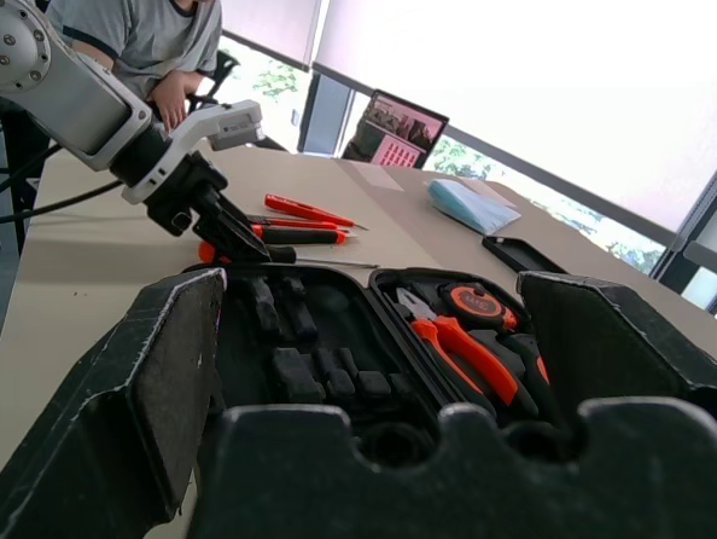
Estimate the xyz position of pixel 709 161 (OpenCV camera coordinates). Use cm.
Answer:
(58.2, -17.9, 80.6)

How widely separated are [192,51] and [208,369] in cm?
121.5

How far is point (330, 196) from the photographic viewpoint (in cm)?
64.2

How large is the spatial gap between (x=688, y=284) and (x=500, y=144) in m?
0.46

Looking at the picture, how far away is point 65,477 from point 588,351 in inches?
2.98

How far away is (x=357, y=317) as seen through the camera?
13.85 inches

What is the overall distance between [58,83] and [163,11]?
87.8 centimetres

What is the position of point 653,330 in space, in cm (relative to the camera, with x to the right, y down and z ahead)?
(4.1, 0.8, 6.7)

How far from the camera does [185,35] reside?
105.5 centimetres

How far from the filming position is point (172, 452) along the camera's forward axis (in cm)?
6.6

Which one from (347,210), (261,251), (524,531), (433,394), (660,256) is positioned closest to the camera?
(524,531)

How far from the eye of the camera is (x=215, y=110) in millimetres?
342

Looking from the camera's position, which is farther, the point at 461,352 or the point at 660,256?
the point at 660,256

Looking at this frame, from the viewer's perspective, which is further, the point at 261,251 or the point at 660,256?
the point at 660,256

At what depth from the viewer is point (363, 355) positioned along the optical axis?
0.32 metres

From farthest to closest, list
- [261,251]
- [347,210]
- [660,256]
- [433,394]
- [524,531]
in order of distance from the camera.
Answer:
1. [660,256]
2. [347,210]
3. [261,251]
4. [433,394]
5. [524,531]

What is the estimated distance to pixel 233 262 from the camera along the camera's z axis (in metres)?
0.35

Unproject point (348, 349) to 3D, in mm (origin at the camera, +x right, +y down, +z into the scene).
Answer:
(-7, 52, 309)

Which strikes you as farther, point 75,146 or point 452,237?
point 452,237

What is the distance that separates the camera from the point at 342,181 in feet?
2.35

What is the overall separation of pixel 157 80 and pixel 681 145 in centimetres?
107.7

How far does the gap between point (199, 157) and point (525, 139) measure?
84.5 cm

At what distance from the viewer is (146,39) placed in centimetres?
99.6
